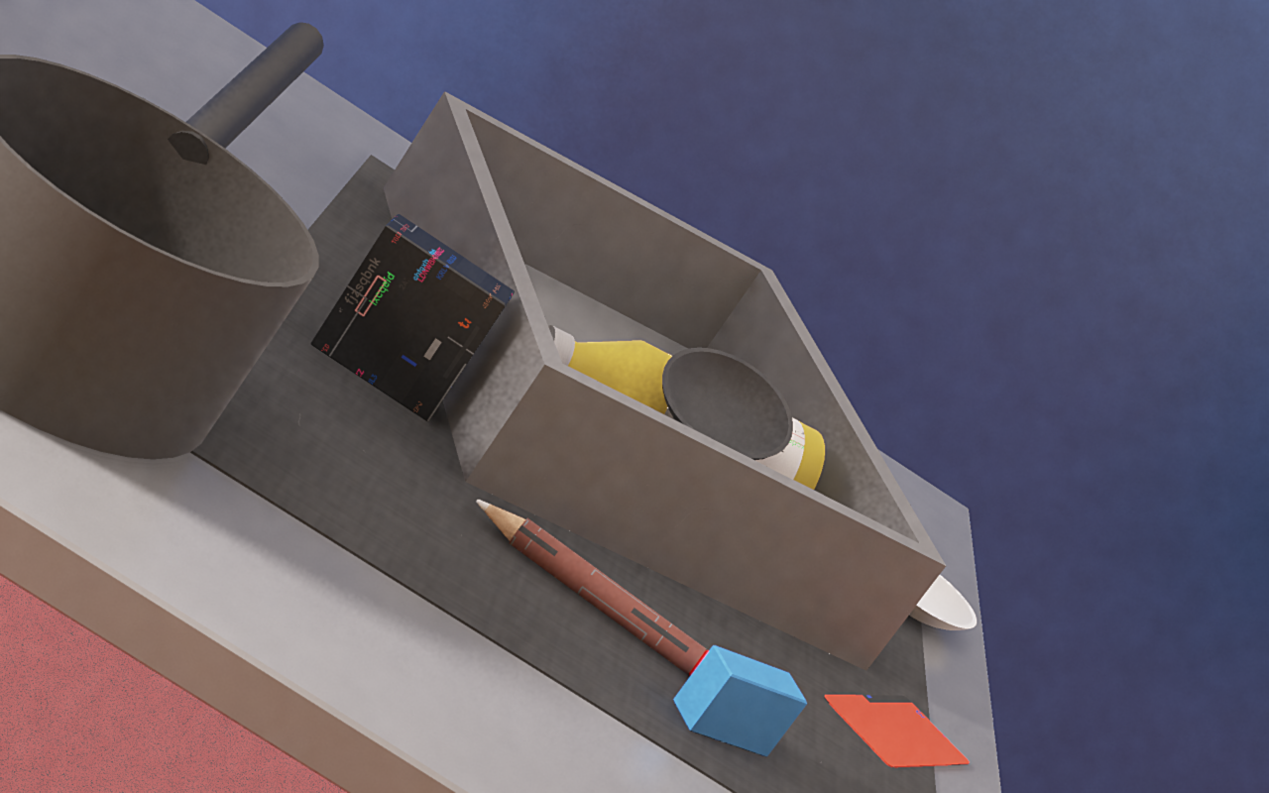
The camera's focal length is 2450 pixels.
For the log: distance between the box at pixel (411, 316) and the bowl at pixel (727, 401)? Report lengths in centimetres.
21 centimeters or so.

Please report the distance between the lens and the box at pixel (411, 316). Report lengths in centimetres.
I'd estimate 125 centimeters.

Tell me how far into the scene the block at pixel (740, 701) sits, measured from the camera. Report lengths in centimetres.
The block at pixel (740, 701) sits about 114 centimeters away.

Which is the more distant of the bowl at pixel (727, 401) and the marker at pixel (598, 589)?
It's the bowl.

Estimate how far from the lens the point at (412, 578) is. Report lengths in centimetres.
Close to 110 centimeters.

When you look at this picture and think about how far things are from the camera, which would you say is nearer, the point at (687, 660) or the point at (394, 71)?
Closer: the point at (687, 660)

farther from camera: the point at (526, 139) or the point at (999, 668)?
The point at (999, 668), by depth.

